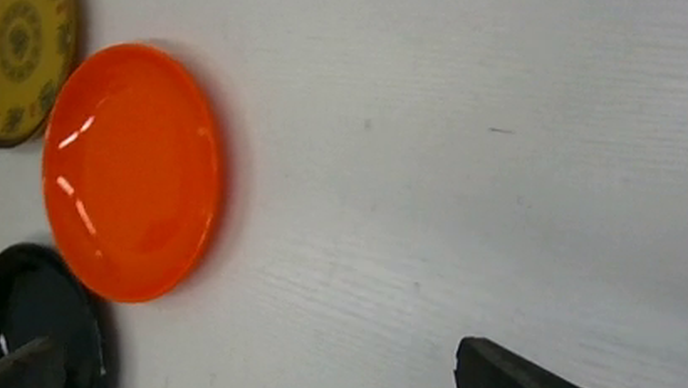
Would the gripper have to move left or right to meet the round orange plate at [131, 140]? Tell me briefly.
Should be left.

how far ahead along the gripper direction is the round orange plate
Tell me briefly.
23 centimeters from the fingertips.

